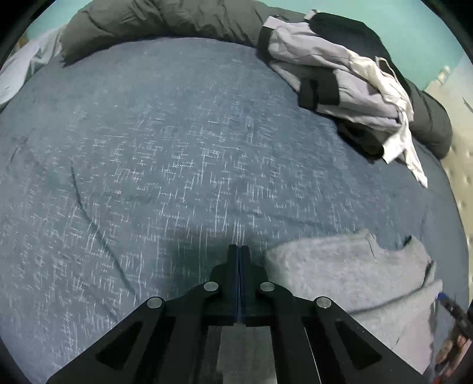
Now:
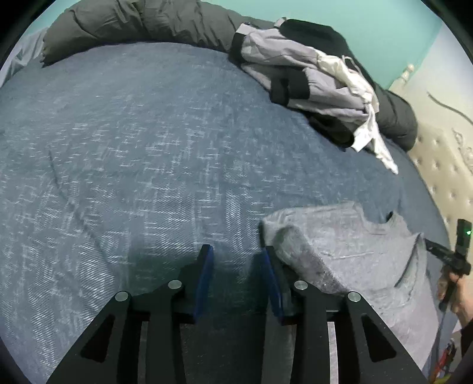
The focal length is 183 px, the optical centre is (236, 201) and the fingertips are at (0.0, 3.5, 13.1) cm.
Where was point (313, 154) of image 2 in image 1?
[336, 171]
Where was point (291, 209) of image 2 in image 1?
[296, 242]
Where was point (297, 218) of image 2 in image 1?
[300, 252]
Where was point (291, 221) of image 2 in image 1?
[293, 255]
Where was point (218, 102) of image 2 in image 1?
[238, 113]
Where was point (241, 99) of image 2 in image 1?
[264, 107]
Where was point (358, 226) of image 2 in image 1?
[367, 257]
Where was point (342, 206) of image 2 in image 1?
[353, 237]
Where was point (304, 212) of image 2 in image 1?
[309, 245]
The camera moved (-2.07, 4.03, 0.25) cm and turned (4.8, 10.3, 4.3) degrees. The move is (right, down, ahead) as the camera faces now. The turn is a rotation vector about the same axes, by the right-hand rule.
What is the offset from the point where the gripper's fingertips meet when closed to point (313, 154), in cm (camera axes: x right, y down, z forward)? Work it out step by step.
Same point in image 1: (336, 171)
Lens distortion: large, but it has little effect on this depth
With the camera's turn undone = (336, 171) rotated by (-4.8, -10.3, -4.3) degrees = (294, 183)
Shift in y = 183 − 154 = 29 px
Pixels from centre = 183 − 201 = -18 px
Depth = (focal length × move down − pixels from centre × move ahead) / shift = (183 × 4.03 − (-18) × 0.25) / 29 = (737.49 − (-4.5)) / 29 = 741.99 / 29 = 25.6 cm
Right of the camera ≈ 11.8 cm
Down from the camera ≈ -7.2 cm
From the fingertips = (right, down, depth) − fingertips = (11.8, -7.2, 25.6) − (0.0, 3.5, 13.1) = (11.8, -10.7, 12.5) cm
Is that point where the fingertips would close? no
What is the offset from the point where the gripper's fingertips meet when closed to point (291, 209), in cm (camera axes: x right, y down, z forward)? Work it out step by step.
Same point in image 1: (296, 242)
Lens distortion: small
With the camera's turn undone = (296, 242) rotated by (-4.8, -10.3, -4.3) degrees = (265, 253)
Shift in y = 253 − 209 = 44 px
Pixels from centre = 253 − 201 = 52 px
Depth = (focal length × move down − pixels from centre × move ahead) / shift = (183 × 4.03 − 52 × 0.25) / 44 = (737.49 − 13) / 44 = 724.49 / 44 = 16.5 cm
Right of the camera ≈ 5.1 cm
Down from the camera ≈ 0.8 cm
From the fingertips = (right, down, depth) − fingertips = (5.1, 0.8, 16.5) − (0.0, 3.5, 13.1) = (5.1, -2.7, 3.4) cm
Is that point where the fingertips would close? no
